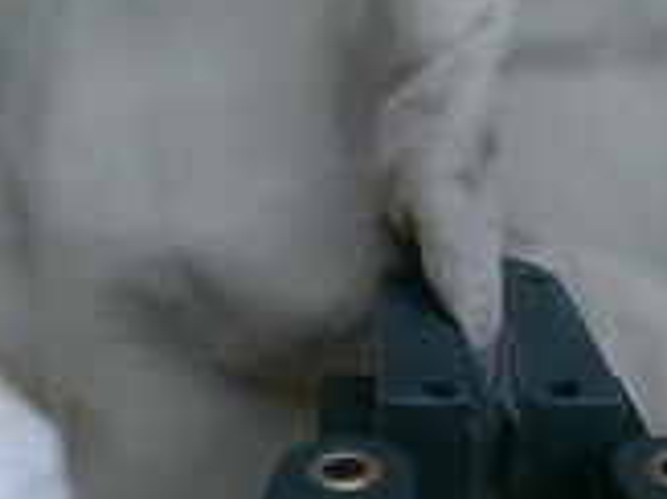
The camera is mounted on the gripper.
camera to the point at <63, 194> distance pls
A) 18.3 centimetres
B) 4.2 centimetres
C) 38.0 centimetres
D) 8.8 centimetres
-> A
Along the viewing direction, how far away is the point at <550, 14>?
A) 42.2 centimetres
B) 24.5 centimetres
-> B
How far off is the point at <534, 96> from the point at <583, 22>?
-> 3.1 centimetres
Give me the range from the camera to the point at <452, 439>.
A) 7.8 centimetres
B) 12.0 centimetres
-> A
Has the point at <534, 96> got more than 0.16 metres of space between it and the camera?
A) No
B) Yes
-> B
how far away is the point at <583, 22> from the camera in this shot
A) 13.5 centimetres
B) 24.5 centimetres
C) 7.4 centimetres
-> B
